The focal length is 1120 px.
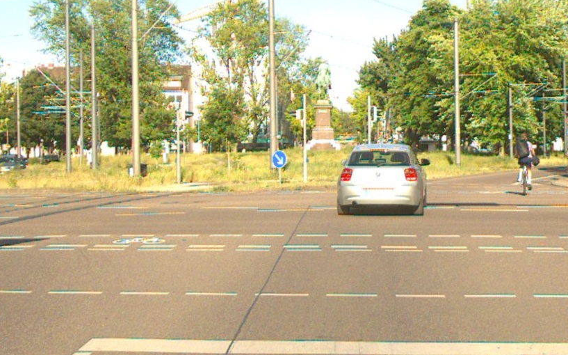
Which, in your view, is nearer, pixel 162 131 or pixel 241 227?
pixel 241 227

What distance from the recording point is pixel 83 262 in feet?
47.1

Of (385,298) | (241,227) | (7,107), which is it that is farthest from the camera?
(7,107)

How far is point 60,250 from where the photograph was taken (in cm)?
1582

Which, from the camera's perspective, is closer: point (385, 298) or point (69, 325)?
point (69, 325)

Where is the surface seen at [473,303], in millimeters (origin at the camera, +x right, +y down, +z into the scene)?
(1804, 1151, 10634)

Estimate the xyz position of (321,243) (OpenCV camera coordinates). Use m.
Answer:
(0.55, 0.92, 16.48)

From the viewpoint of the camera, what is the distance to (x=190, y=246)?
1610 cm

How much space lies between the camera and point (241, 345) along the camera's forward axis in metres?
8.59

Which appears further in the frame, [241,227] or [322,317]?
[241,227]

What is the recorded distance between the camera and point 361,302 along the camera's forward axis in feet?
35.1

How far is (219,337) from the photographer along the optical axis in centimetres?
884

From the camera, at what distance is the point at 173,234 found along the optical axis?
59.0 ft

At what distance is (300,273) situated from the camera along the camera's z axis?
1306cm

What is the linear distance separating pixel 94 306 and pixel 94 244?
20.4 ft

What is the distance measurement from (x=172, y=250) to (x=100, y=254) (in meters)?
1.02

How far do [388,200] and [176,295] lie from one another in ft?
36.0

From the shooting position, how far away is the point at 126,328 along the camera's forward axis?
9270 mm

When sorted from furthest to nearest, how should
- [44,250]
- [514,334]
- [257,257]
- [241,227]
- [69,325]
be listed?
1. [241,227]
2. [44,250]
3. [257,257]
4. [69,325]
5. [514,334]

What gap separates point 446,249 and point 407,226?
12.4 feet

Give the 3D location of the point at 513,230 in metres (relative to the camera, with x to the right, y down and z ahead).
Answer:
(3.82, 0.84, 18.50)

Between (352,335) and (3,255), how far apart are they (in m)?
7.50

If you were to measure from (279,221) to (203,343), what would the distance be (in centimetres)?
1247
